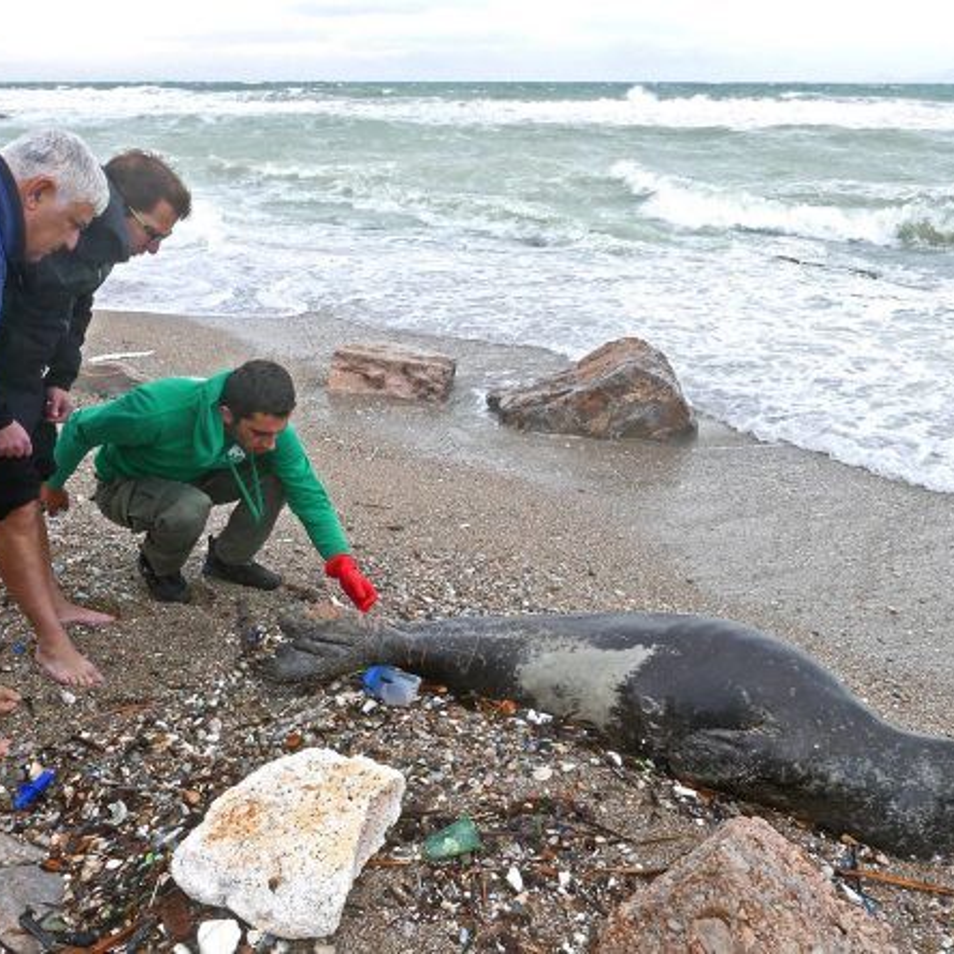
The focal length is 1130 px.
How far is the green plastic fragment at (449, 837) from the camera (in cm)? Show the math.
Edges: (421, 850), (478, 830)
Actual span ~ 16.7 cm
Span in pixels = sqrt((478 - 421)**2 + (850 - 830)**2) = 60 px
Depth = focal length * actual span / span in pixels = 1130 * 16.7 / 60 = 314.5 cm
